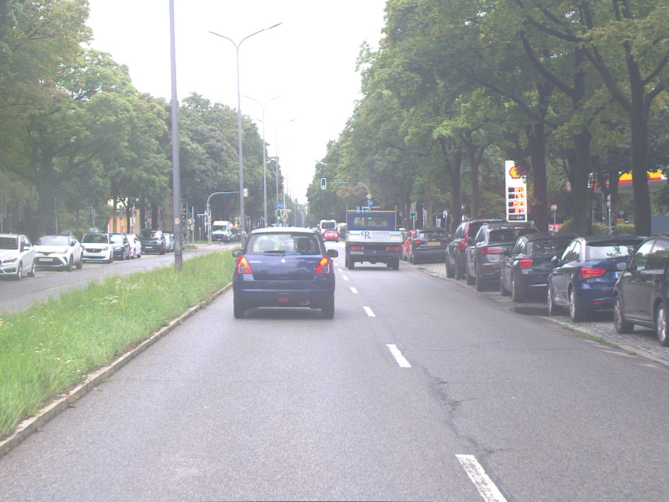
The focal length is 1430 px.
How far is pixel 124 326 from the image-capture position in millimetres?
16219

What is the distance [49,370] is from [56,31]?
131 feet

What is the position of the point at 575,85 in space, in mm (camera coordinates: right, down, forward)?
(7345, -5024, 43808)

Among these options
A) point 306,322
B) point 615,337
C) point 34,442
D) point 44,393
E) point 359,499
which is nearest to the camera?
point 359,499

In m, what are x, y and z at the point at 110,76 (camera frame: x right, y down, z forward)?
(-11.37, -8.76, 72.32)

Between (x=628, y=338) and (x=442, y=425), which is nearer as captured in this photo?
(x=442, y=425)

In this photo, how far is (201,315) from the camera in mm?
23865

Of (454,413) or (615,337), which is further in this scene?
(615,337)

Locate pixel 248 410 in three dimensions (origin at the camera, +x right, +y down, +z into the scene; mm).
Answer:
(-727, 1330, 12056)

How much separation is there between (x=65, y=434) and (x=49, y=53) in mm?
39838

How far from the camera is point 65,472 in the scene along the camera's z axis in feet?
29.4

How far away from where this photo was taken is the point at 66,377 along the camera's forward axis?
1194cm

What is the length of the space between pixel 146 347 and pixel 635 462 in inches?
331

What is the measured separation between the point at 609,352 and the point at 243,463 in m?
9.46

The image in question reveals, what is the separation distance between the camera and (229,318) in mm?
23564

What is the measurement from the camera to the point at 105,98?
70.5 m

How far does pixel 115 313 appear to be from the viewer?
59.8ft

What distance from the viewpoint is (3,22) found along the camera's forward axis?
135ft

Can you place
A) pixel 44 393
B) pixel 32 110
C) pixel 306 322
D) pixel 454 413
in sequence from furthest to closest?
pixel 32 110, pixel 306 322, pixel 454 413, pixel 44 393

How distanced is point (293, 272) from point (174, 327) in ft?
10.2

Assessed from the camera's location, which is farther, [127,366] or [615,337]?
[615,337]

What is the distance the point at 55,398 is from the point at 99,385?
5.48ft

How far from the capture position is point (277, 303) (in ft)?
74.0
